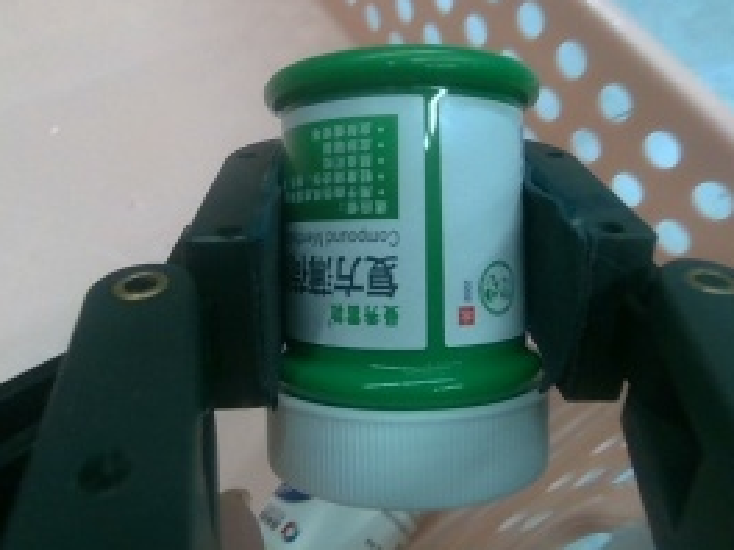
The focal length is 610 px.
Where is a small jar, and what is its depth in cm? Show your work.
Position in the image: (407, 426)
Edges: (407, 48), (407, 509)
Apparent size = 509 − 48 = 461 px
Real size ≈ 6.2 cm
Distance from the camera = focal length × real size ÷ apparent size = 610 × 6.2 ÷ 461 = 8.2 cm
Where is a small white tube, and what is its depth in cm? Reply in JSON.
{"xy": [318, 529], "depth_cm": 12.6}
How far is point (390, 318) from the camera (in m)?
0.083
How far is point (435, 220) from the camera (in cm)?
8.4
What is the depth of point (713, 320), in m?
0.066
